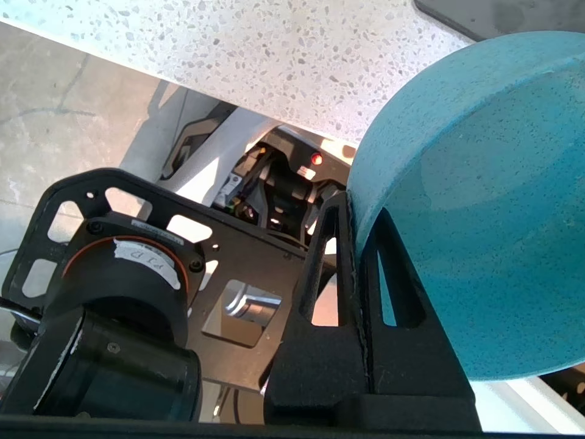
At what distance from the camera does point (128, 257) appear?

That's 0.263 metres.

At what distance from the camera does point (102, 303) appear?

That's 0.230 metres.

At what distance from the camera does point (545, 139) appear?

That's 0.144 metres.

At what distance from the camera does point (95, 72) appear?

That's 0.975 metres.

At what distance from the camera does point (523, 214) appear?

That's 0.162 metres.

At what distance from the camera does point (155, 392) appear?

That's 0.191 metres.

